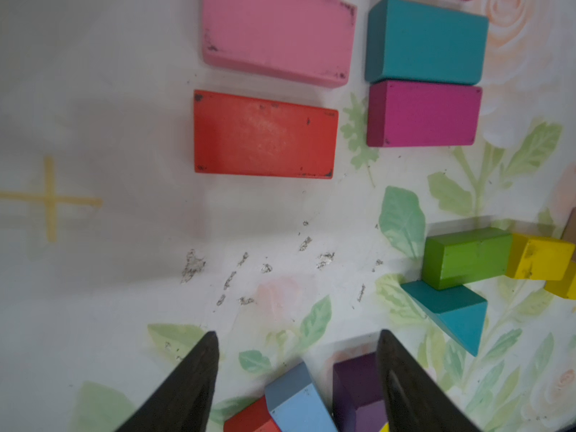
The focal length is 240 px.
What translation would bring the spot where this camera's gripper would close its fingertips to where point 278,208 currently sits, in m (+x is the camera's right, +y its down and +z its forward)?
(-0.010, -0.051, 0.029)

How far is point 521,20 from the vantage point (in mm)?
134

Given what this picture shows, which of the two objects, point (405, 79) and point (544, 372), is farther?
point (544, 372)

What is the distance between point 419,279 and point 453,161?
0.08 metres

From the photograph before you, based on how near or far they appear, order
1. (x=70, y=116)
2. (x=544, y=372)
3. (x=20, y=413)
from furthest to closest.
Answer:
(x=544, y=372)
(x=20, y=413)
(x=70, y=116)

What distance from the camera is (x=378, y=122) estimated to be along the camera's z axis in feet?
0.39

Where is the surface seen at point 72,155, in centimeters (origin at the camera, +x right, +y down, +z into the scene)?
(-8.5, -2.2, 9.9)

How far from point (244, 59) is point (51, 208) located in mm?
95

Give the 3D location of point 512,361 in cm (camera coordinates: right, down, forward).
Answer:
(21.1, 12.8, 21.9)

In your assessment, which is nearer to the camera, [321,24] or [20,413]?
[321,24]

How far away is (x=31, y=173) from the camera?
98mm

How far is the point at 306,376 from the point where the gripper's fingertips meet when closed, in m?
0.07

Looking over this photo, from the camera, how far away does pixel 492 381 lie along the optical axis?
218mm

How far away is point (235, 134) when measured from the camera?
0.10 metres

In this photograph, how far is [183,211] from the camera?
0.12 metres

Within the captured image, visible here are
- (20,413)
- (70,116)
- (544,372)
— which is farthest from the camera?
(544,372)

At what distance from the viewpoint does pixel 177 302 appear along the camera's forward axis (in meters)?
0.12

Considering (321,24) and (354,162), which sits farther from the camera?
(354,162)

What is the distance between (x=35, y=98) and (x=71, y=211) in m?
0.04

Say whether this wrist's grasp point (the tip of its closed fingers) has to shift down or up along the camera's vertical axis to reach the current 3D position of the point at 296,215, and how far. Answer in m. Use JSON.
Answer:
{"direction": "up", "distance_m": 0.048}

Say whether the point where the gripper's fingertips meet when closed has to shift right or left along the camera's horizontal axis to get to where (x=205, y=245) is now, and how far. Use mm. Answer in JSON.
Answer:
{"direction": "left", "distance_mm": 45}

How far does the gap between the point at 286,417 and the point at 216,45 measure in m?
0.18

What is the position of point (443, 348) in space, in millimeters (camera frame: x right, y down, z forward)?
(124, 98, 188)

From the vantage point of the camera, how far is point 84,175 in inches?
4.02

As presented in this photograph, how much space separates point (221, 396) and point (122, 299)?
0.08 meters

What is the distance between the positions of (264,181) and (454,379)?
22.7 centimetres

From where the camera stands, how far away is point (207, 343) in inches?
3.52
